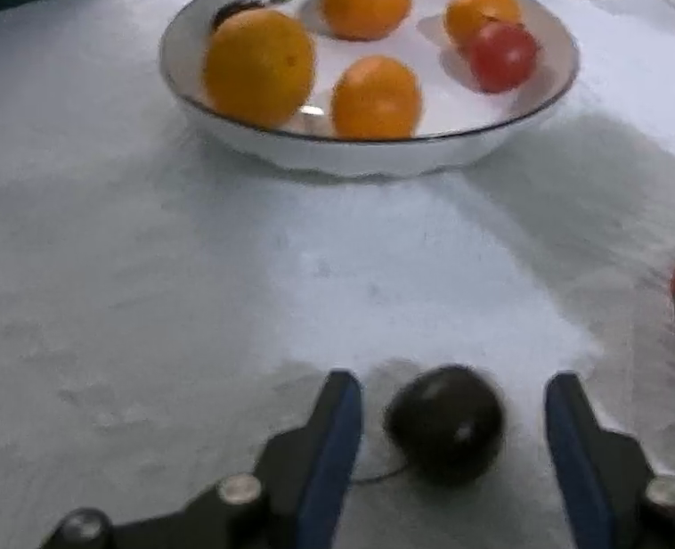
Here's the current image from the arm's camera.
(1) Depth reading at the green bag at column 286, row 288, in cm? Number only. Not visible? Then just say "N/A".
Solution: N/A
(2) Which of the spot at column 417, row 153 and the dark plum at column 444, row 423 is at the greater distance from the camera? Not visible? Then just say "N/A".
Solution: spot at column 417, row 153
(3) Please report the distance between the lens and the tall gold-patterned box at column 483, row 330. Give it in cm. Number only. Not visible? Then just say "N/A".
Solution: N/A
